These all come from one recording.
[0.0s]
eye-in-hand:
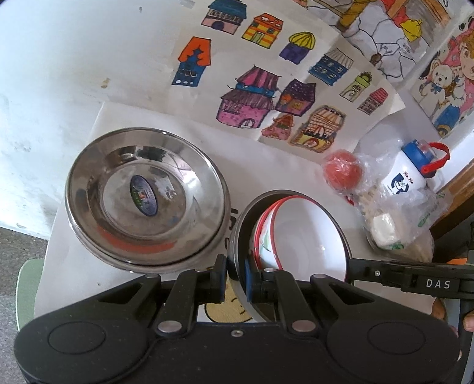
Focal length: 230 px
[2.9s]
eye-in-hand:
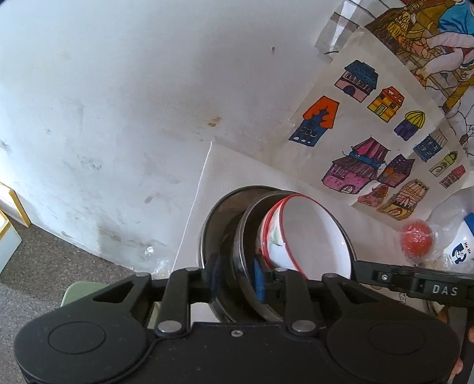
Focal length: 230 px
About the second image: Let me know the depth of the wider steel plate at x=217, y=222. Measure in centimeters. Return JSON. {"estimate_cm": 18.8}
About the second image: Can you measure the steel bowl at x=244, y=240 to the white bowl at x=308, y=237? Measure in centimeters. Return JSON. {"estimate_cm": 6.0}
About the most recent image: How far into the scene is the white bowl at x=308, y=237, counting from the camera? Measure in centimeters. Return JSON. {"estimate_cm": 17.8}
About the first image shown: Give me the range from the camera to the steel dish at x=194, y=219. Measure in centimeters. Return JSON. {"estimate_cm": 22.1}
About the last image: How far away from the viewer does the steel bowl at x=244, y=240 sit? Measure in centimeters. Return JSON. {"estimate_cm": 15.2}
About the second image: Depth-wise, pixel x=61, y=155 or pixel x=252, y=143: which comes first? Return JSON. {"estimate": "pixel x=252, y=143"}
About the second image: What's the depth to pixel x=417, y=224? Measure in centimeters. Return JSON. {"estimate_cm": 33.2}
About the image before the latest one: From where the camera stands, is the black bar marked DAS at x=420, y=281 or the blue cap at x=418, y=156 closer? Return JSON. {"estimate": "black bar marked DAS"}
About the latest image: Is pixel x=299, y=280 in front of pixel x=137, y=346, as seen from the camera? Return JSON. {"estimate": false}
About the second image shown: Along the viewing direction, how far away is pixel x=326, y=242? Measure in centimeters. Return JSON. {"estimate_cm": 18.0}
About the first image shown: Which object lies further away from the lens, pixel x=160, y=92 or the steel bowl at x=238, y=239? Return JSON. {"estimate": "pixel x=160, y=92"}
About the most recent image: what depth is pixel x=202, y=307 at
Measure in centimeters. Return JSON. {"estimate_cm": 16.9}
